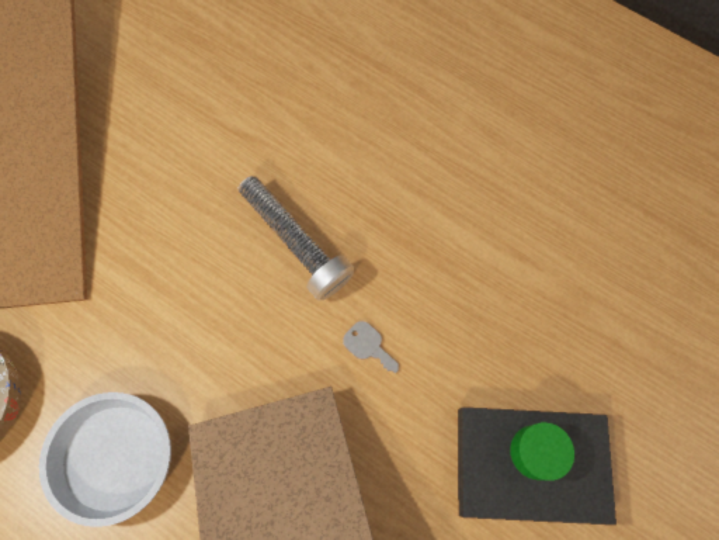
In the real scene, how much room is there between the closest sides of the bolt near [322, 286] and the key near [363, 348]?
2.4 cm
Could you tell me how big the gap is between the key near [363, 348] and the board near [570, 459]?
4.3 cm
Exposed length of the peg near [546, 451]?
1.8 cm
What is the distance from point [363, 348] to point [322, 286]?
4.7 cm
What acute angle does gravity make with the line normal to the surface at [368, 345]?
1 degree
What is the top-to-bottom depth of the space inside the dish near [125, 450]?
1.5 cm
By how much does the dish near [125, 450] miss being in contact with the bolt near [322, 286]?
11.2 cm
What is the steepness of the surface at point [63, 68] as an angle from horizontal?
11 degrees
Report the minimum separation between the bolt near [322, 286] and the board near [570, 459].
10.4 cm
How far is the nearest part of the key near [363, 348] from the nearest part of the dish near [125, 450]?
11.3 cm
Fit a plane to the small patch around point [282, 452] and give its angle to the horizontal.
20 degrees
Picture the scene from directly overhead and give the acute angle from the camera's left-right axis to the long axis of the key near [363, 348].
42 degrees
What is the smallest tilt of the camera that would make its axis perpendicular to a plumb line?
71 degrees
